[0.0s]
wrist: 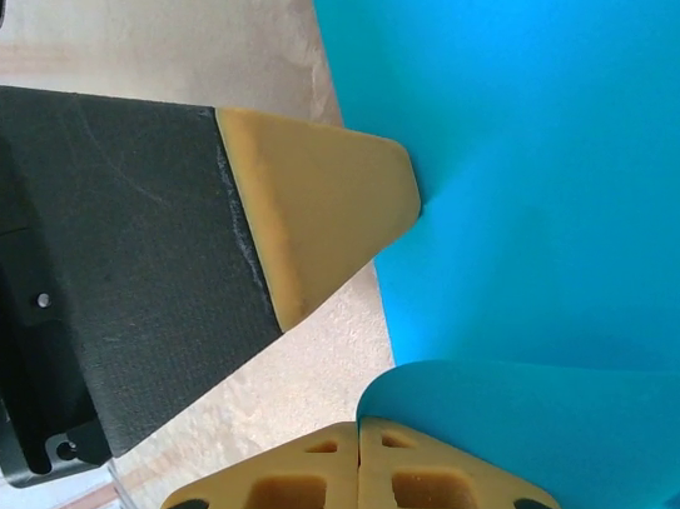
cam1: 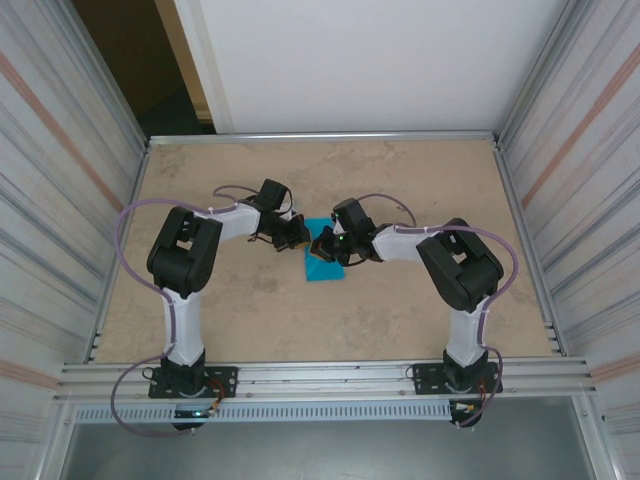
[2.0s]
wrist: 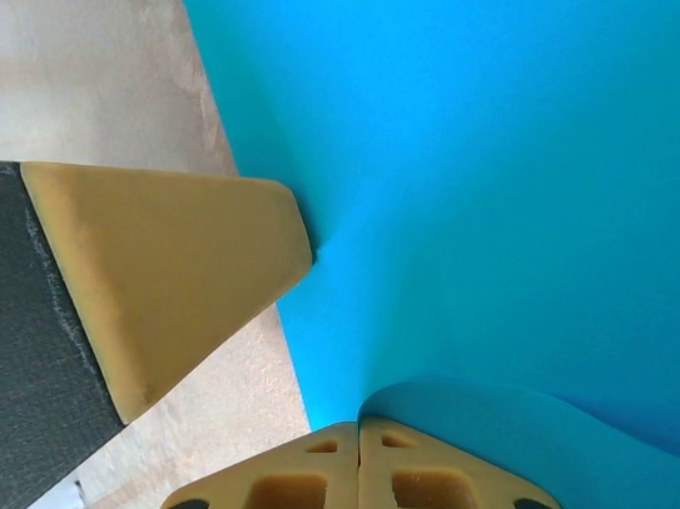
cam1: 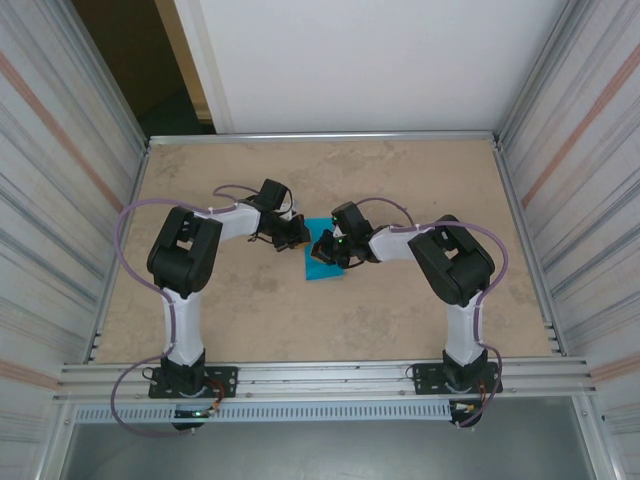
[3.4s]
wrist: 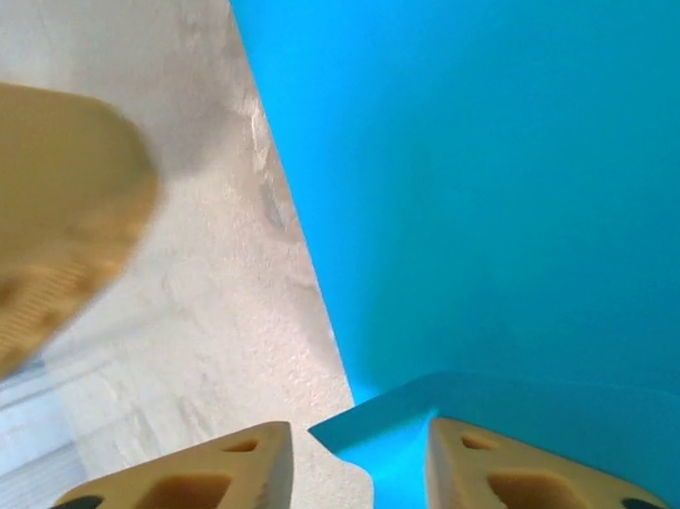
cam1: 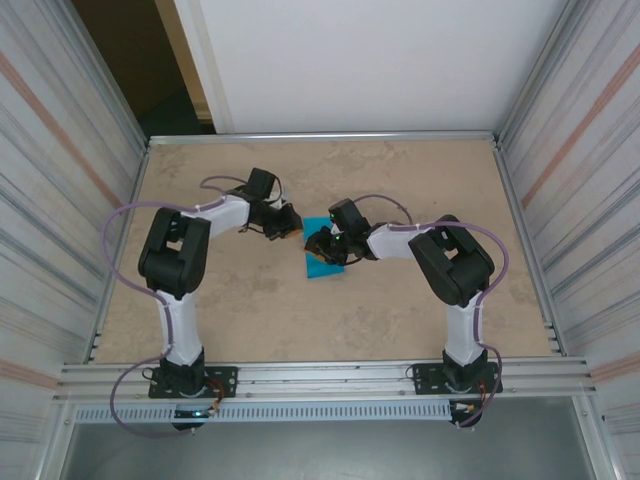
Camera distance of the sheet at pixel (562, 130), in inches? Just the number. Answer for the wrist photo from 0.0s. 2.9
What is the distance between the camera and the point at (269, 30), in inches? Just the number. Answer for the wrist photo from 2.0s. 3.2
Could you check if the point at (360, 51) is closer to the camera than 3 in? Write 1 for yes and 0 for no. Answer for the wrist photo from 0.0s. 0
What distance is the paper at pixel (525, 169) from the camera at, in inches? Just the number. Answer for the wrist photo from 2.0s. 2.2
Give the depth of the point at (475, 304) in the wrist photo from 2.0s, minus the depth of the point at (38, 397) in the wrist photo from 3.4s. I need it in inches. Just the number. -19.2
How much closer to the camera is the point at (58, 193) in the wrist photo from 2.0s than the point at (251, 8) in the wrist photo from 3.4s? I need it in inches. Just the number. 1.4
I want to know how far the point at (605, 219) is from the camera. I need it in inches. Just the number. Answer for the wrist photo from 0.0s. 2.9
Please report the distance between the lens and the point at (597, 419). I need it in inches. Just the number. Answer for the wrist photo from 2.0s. 2.2
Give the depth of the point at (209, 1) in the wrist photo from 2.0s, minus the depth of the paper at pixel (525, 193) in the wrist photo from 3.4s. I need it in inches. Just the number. 1.1
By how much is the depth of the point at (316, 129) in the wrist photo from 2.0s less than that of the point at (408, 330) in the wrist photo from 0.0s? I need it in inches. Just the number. 1.3
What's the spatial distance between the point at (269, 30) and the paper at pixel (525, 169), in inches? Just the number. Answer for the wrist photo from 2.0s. 1.9
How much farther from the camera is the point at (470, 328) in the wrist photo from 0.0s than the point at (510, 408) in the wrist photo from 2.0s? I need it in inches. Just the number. 1.3
